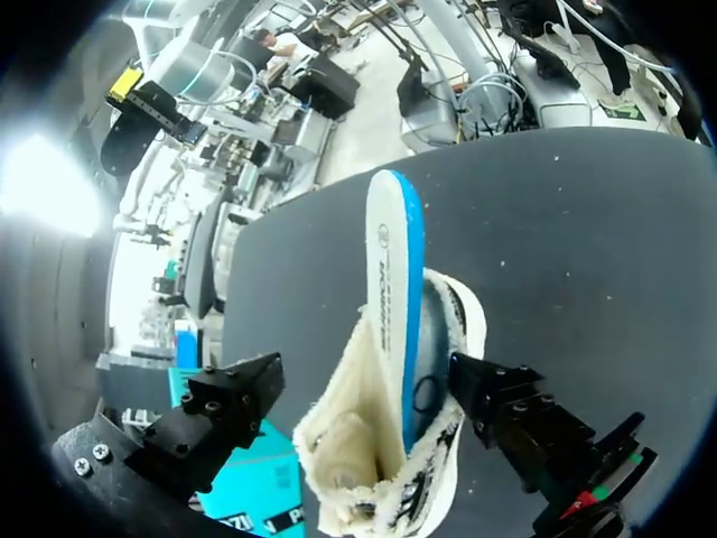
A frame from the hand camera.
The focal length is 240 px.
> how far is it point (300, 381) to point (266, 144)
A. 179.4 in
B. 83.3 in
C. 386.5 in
B. 83.3 in
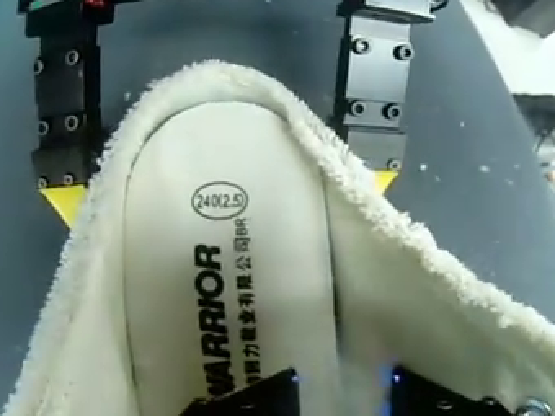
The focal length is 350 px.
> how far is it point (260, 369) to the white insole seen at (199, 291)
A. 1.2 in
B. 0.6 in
A. 1.2 in
